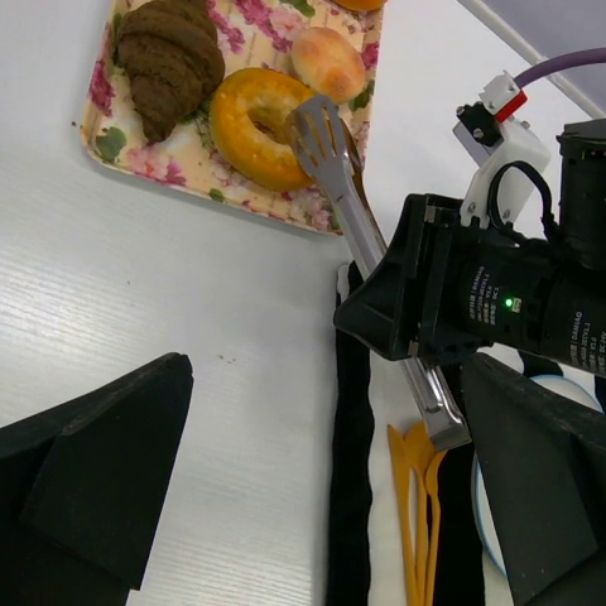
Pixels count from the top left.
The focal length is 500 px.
Roughly how far is the floral tray at 256,28 from the bread at 326,62 in the actual scene? 2.7 inches
How far should the jaws open to grab the bread at 326,62? 2.6 inches
So how far away from us is the bread at 326,62 in this picture? 15.5 inches
What depth would a depth sensor at the camera report for the floral tray at 256,28? 16.0 inches
